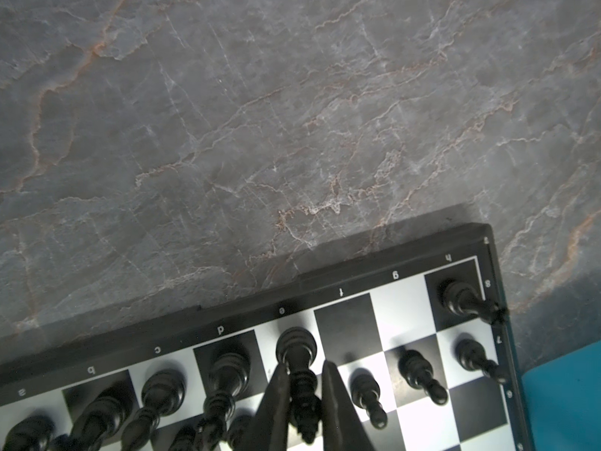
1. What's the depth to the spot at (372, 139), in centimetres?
15.0 centimetres
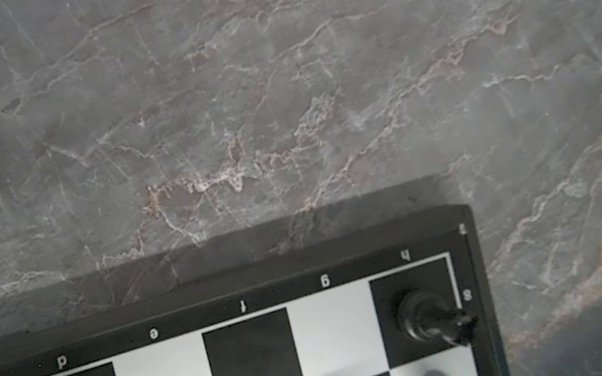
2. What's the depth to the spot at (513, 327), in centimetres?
22.7 centimetres
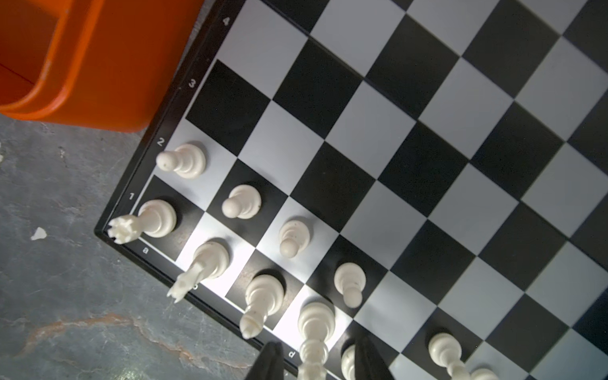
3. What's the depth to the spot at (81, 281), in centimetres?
17.2 centimetres
